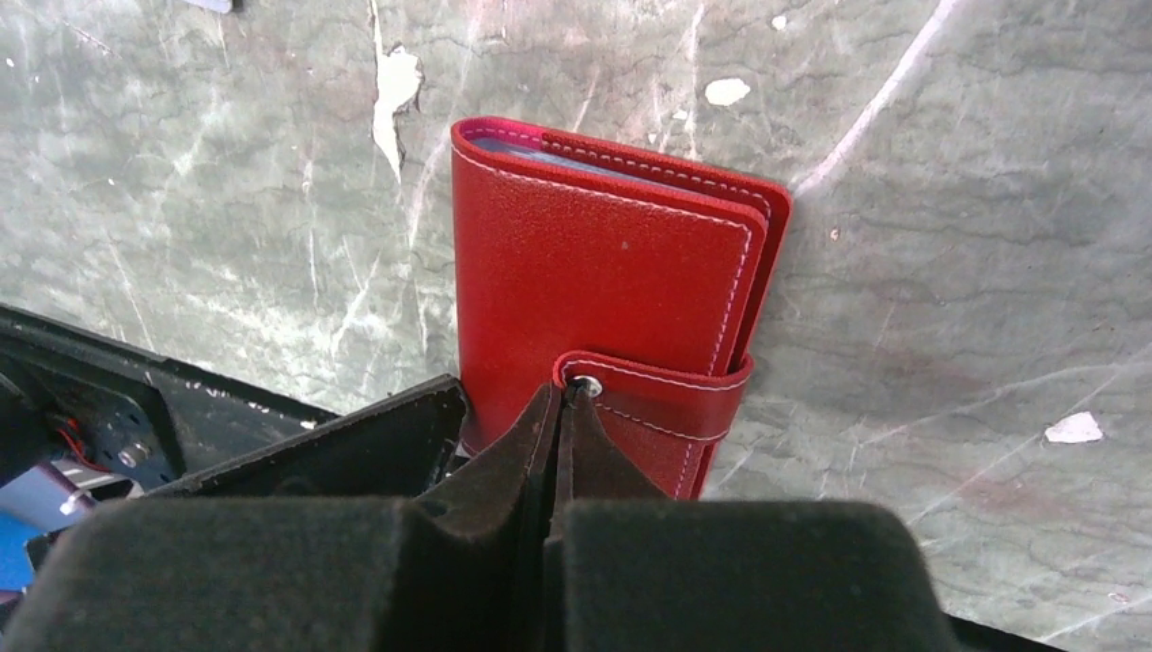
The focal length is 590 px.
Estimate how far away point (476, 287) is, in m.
0.148
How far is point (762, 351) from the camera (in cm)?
14.7
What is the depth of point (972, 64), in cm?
10.2
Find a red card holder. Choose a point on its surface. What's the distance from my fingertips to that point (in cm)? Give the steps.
Where the fingertips would meet: pixel (563, 397), depth ≈ 14.9 cm
Red card holder: pixel (621, 238), depth ≈ 12.5 cm
Ahead = object depth - fingertip depth = 12.5 - 14.9 = -2.4 cm
Right of the fingertips ≈ 1.3 cm
Down from the fingertips ≈ -3.7 cm
Distance = √(ahead² + right² + down²) = √((-2.4)² + 1.3² + (-3.7)²) = 4.6 cm
